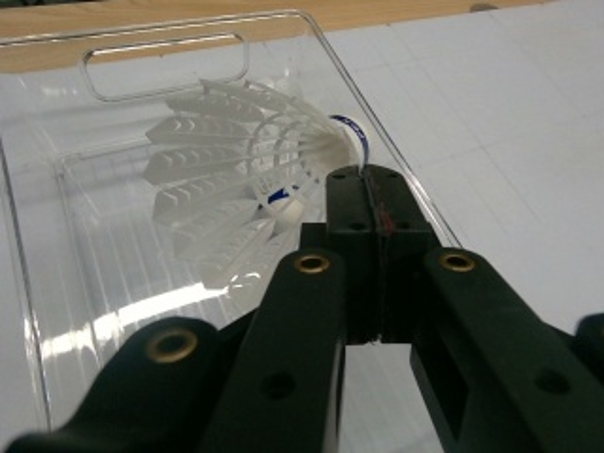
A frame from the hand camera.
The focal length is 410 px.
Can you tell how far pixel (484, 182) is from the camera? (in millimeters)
287 millimeters
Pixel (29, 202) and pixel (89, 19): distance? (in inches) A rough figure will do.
7 inches
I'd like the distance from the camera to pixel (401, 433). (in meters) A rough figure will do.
0.20 meters
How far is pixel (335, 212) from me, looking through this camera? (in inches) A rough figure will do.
4 inches
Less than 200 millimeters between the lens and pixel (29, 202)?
no
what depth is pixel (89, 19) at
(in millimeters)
342 millimeters
